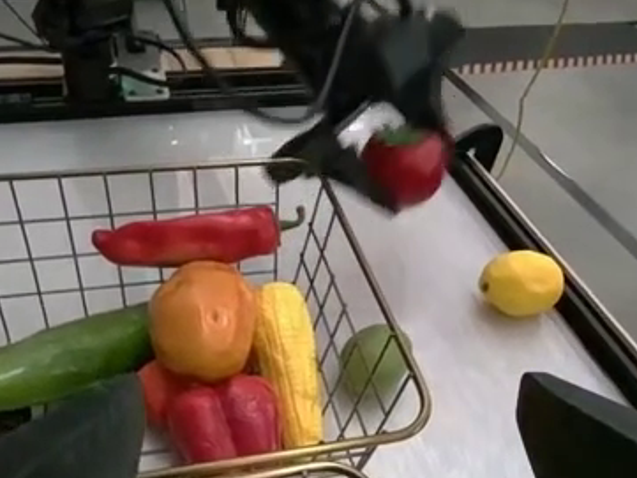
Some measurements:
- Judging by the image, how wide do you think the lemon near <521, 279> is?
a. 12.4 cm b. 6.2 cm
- b
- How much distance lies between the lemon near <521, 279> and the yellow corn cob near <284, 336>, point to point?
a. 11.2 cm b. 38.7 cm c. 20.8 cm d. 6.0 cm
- c
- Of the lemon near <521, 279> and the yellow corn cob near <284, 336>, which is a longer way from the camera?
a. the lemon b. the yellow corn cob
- a
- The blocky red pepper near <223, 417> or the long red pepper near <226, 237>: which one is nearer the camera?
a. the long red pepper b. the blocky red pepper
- b
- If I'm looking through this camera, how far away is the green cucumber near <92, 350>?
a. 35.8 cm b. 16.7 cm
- a
